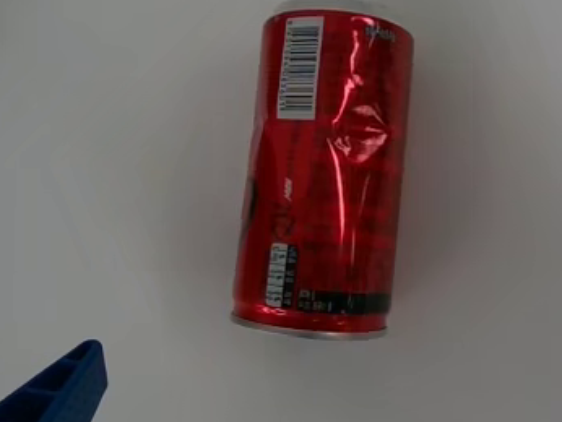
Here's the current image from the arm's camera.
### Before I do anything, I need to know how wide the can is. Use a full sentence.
For the can, the width is 49 mm.

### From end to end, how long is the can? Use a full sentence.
Judging from the image, the can is about 101 mm long.

